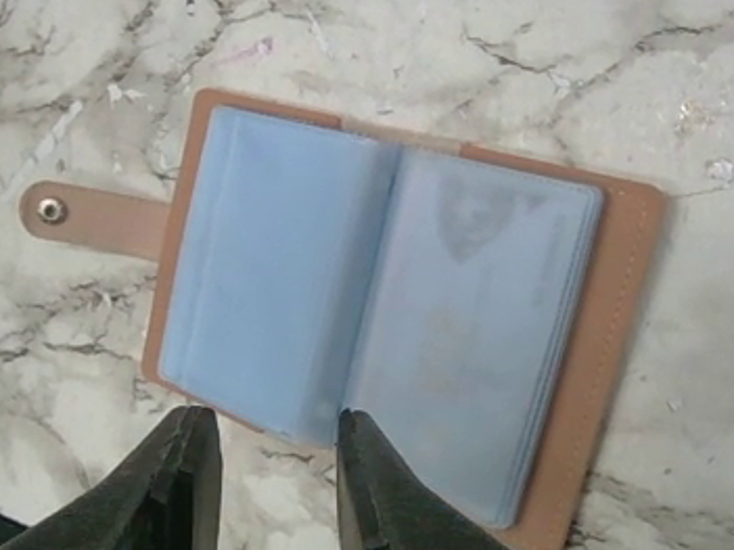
Relative to the camera, pixel x=626, y=55 sits at a depth of 0.243 metres.
Pixel x=180, y=346 has a depth from the camera of 0.305 metres.
Of the pair pixel x=647, y=17 and pixel x=80, y=400, the one farther out is pixel x=80, y=400.
